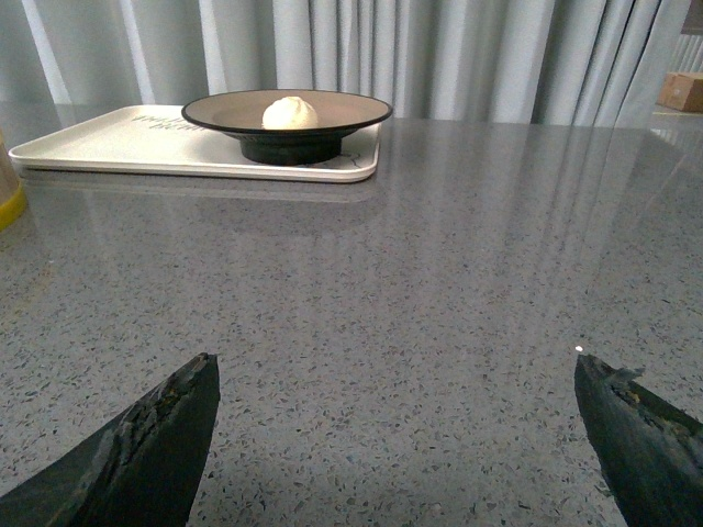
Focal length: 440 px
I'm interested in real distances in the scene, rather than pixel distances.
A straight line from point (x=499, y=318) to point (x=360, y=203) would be 17.7 centimetres long.
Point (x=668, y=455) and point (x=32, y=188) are 48.1 centimetres apart.
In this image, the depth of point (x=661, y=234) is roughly 33.8 centimetres.
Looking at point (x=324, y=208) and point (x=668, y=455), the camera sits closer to point (x=668, y=455).
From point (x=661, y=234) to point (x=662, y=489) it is 33.1 centimetres.
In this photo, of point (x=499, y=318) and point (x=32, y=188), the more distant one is point (x=32, y=188).
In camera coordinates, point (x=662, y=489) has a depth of 7.5 centimetres.
